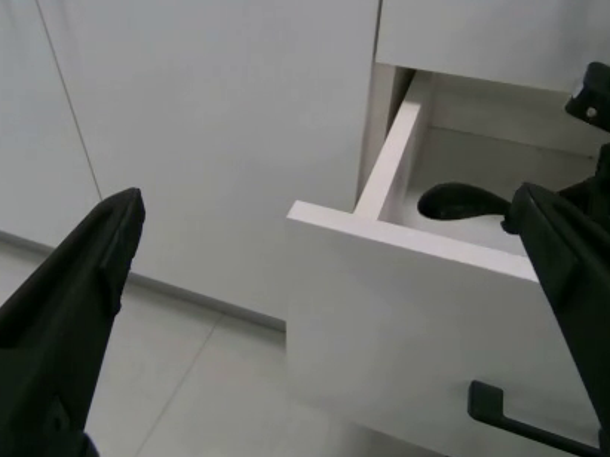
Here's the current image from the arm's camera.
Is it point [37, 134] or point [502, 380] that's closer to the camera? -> point [502, 380]
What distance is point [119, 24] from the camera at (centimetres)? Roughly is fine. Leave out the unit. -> 51
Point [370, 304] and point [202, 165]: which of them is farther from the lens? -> point [202, 165]
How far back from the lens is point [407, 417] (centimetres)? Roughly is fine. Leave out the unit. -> 38
